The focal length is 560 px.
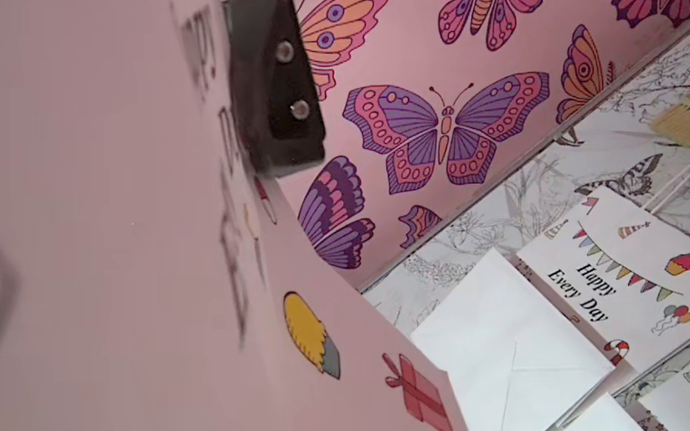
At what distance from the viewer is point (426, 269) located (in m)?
0.77

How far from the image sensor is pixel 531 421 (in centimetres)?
52.6

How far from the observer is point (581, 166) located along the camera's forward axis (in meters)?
0.73

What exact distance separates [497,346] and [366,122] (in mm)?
344

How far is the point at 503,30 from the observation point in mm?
809

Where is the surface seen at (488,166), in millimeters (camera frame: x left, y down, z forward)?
(-207, -65, 880)

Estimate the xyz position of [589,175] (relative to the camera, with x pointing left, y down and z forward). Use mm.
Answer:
(-285, -41, 716)

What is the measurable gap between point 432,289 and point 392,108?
0.792 feet

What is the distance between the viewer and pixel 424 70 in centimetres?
79.8

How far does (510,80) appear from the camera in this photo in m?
0.84

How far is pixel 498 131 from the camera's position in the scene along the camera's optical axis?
86.4 cm

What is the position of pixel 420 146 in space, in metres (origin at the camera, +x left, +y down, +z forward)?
(-0.102, -0.090, 0.838)

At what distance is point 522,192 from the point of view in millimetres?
767

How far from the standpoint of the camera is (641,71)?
79.1 centimetres

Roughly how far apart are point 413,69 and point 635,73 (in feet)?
1.00
